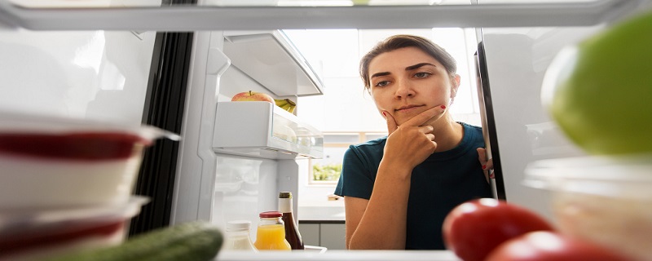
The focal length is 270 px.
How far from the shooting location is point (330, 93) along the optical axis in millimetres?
3400

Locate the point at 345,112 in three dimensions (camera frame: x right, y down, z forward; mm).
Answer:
(251, -230, 3434)

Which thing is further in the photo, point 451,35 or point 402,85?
point 451,35

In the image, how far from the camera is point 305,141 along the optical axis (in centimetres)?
116

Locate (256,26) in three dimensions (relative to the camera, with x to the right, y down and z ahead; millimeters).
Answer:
(-76, -114, 299)

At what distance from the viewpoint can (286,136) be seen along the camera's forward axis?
3.10 feet

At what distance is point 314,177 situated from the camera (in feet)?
11.4

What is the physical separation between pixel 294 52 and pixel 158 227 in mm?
686

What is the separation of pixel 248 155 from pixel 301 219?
125 centimetres

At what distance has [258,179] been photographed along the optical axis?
1249 millimetres

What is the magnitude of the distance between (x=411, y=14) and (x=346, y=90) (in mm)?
3154

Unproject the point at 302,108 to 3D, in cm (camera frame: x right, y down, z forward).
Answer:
(-25, -24, 296)

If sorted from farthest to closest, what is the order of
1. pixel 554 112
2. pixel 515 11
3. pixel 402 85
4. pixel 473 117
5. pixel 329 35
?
1. pixel 329 35
2. pixel 473 117
3. pixel 402 85
4. pixel 515 11
5. pixel 554 112

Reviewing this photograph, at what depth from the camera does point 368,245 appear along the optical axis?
31.1 inches

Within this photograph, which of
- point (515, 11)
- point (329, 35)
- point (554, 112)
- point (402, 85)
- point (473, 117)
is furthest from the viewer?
point (329, 35)

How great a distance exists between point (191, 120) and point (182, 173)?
14 centimetres

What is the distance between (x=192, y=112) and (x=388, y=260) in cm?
67

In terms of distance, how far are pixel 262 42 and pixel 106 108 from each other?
478mm

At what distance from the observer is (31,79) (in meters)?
0.38

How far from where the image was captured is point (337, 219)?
2227mm

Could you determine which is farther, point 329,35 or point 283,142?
point 329,35

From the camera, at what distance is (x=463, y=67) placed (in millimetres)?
2770

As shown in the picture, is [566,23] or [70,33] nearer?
[566,23]
